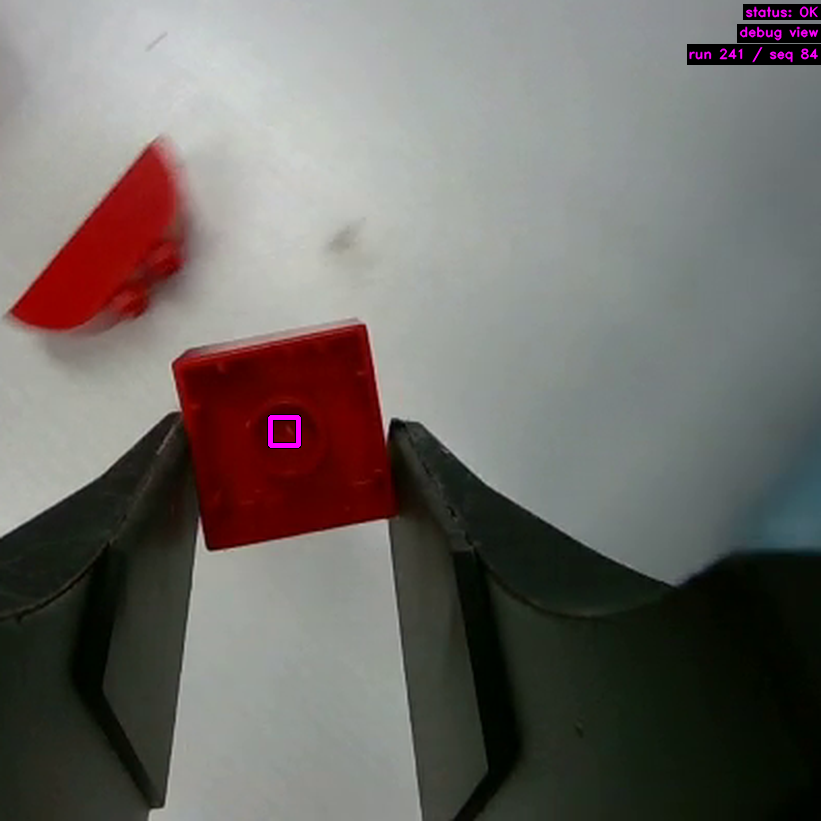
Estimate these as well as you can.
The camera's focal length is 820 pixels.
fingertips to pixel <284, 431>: 5 millimetres
